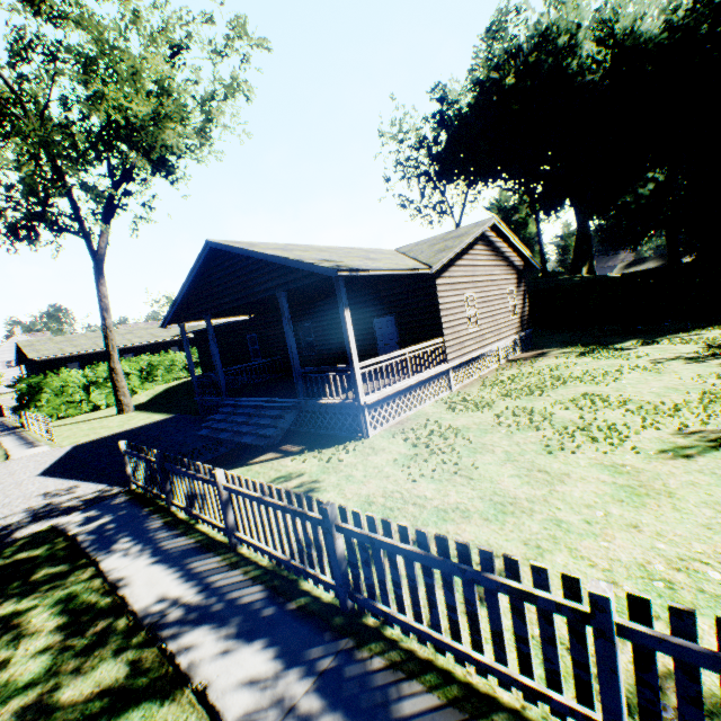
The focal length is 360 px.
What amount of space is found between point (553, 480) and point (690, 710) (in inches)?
165

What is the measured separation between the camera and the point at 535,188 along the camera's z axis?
46812 mm

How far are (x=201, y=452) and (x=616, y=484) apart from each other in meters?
10.7

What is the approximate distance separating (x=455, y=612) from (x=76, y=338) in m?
48.8

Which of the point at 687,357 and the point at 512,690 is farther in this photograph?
the point at 687,357

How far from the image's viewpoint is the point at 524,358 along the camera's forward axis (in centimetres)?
1766

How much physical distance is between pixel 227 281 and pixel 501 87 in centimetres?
3476

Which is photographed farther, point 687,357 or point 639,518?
point 687,357

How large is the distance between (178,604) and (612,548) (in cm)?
538

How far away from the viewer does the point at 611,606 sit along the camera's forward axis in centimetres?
219

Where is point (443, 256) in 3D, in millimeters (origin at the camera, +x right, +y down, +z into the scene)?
(2885, -3631, 12562)

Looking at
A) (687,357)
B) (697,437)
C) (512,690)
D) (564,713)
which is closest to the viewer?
(564,713)

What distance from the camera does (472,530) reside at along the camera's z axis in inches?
202

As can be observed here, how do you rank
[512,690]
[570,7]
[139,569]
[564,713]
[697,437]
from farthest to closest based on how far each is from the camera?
[570,7] → [697,437] → [139,569] → [512,690] → [564,713]

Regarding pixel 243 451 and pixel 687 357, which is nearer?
pixel 243 451

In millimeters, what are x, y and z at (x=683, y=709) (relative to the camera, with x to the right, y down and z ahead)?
(1894, 2046, 2115)

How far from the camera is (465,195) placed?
4156 cm

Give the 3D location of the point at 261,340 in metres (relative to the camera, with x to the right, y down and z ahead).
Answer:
(-5.73, -1.15, 20.94)

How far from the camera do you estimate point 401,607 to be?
353 cm

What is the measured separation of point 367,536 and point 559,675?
1.76m

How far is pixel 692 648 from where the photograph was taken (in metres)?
1.99

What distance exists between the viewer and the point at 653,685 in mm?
2193

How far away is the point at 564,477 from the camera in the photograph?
6.12 metres
